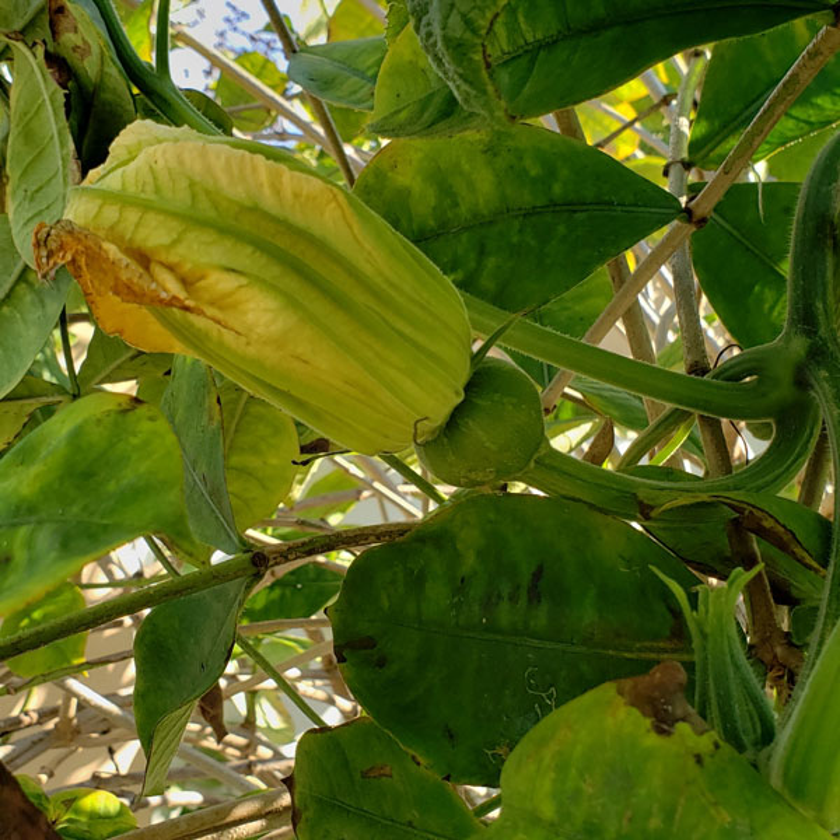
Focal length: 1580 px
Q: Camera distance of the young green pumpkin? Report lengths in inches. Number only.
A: 16.7
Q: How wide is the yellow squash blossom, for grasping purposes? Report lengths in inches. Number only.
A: 2.0
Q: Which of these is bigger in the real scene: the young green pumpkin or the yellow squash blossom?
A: yellow squash blossom
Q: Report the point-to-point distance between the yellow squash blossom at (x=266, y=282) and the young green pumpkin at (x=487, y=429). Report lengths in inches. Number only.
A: 3.2
